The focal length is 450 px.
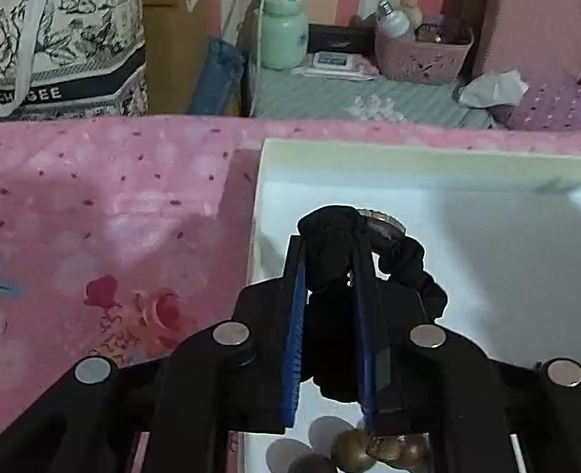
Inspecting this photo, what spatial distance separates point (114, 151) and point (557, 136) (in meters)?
0.317

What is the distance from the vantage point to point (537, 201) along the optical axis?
0.841 feet

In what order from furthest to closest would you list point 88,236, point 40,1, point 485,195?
point 40,1 → point 485,195 → point 88,236

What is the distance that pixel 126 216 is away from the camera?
23.3cm

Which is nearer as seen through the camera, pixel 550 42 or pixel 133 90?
pixel 133 90

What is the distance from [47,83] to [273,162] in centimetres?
37.5

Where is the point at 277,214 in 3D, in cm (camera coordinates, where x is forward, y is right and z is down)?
(24.1, -0.7, -1.2)

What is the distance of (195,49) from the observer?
748 millimetres

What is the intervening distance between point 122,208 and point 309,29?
0.742 metres

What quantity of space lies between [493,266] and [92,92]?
463mm

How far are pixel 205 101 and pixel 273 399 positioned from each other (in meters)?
0.777

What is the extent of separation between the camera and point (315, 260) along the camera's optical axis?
121mm

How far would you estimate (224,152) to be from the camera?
266 millimetres

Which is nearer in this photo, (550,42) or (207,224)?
(207,224)

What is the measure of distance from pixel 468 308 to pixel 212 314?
0.126 metres

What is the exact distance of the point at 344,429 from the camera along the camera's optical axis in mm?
180

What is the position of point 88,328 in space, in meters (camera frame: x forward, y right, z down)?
(0.195, -0.095, 0.047)

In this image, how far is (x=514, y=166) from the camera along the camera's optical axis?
0.244 metres

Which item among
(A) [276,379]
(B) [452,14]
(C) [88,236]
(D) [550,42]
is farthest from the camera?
(B) [452,14]

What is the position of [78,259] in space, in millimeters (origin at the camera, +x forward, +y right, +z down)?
(214, -109, 16)

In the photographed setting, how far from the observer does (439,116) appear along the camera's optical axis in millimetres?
775

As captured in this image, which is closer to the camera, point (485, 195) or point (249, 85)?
point (485, 195)

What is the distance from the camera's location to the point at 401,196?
253 millimetres
